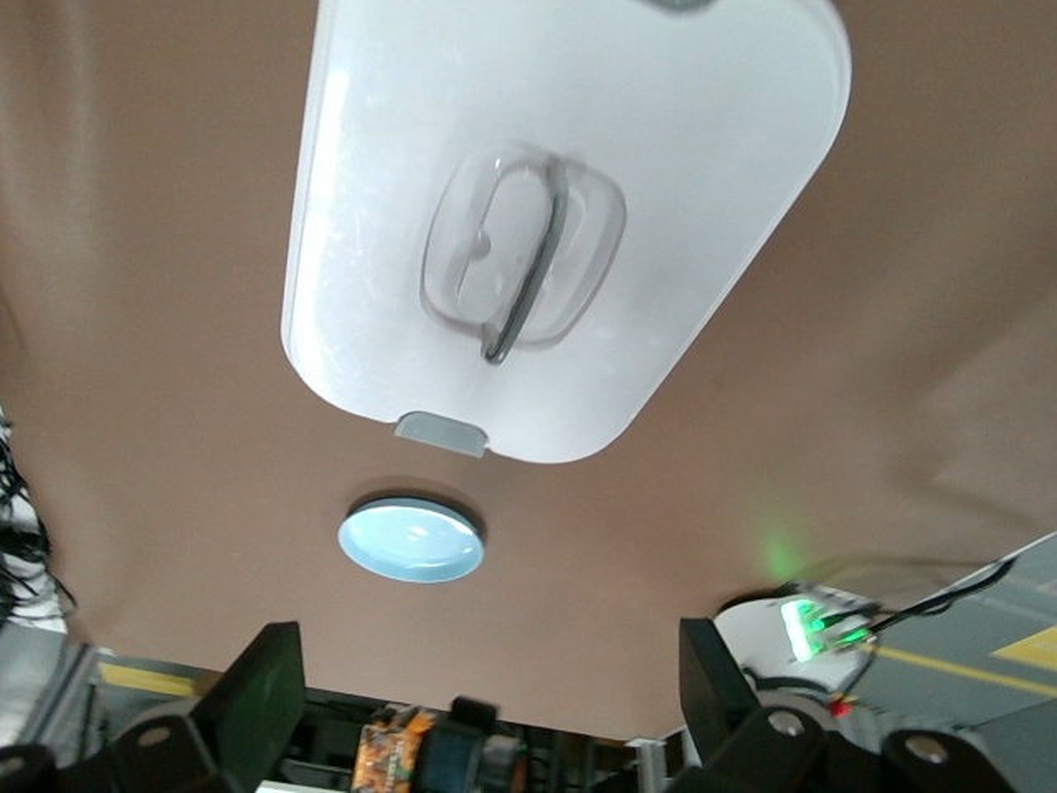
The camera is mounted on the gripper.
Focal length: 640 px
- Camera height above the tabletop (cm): 45.0
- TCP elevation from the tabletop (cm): 37.9
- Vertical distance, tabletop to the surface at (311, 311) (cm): 15.5
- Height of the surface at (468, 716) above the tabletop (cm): 34.8
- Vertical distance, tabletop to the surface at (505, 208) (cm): 15.2
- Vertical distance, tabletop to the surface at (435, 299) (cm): 15.1
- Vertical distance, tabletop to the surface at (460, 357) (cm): 15.3
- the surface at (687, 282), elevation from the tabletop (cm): 15.3
